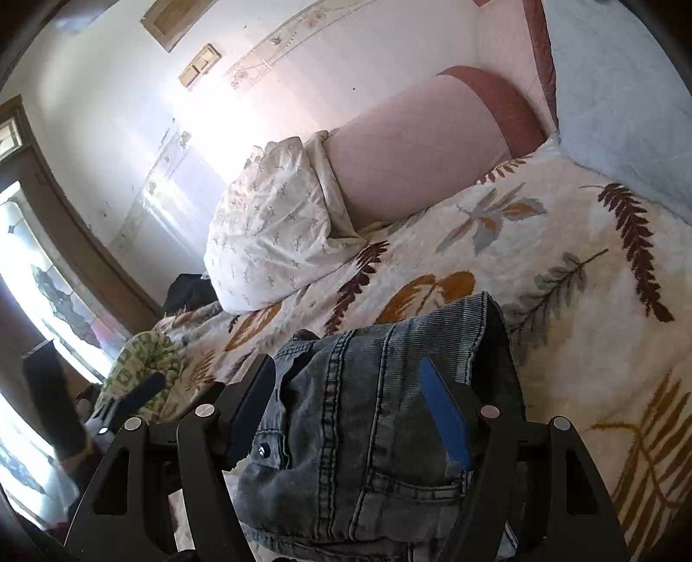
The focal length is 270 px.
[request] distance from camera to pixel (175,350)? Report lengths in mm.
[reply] about 627 millimetres
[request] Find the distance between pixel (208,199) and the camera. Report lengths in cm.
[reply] about 86.1 centimetres
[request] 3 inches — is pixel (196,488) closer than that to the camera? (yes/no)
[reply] yes
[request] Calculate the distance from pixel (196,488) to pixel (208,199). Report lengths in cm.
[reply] about 101.8 centimetres
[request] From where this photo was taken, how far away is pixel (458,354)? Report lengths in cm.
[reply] about 15.2 centimetres
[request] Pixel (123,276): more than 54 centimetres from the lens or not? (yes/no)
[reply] yes
